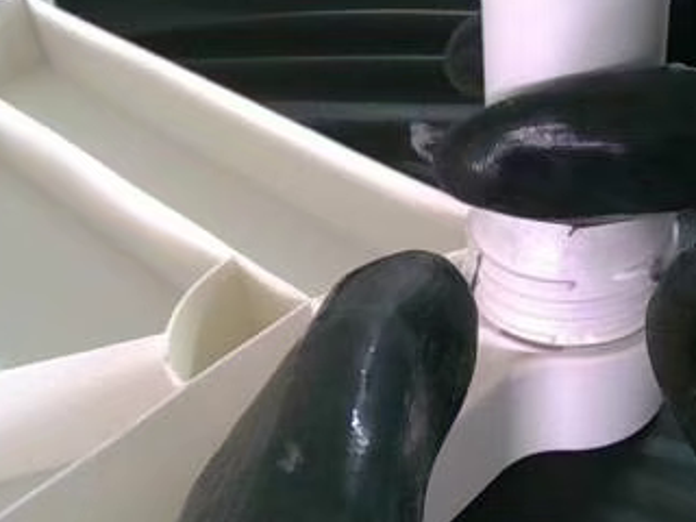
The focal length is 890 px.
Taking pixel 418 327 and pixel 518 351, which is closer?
pixel 418 327

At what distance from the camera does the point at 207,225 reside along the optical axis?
0.279 m

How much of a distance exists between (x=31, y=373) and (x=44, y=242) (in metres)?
0.080

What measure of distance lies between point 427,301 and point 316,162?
0.172m

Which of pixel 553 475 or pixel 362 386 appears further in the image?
pixel 553 475

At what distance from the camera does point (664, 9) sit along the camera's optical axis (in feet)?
0.487

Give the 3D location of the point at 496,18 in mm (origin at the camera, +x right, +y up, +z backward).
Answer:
(27, 43, -155)

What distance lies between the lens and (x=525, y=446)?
211 millimetres

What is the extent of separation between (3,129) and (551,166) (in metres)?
0.218

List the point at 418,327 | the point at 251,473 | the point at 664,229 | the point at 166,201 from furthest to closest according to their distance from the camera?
1. the point at 166,201
2. the point at 664,229
3. the point at 418,327
4. the point at 251,473

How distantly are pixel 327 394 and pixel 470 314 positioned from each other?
0.038 meters

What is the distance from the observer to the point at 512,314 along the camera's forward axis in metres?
0.187

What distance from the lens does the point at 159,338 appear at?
21.3 cm

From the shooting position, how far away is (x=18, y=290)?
269 mm

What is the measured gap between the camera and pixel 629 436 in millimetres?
216

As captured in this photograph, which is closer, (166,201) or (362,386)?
(362,386)

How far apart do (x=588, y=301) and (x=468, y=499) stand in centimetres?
6.0

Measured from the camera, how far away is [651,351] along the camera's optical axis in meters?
0.100

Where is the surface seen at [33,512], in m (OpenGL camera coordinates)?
(-0.061, -0.049, -0.186)

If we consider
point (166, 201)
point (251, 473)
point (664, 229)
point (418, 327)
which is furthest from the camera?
point (166, 201)

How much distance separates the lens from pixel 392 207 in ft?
0.797

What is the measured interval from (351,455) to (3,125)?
270 millimetres

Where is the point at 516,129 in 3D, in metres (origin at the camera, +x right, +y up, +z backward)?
(0.029, 0.022, -0.146)
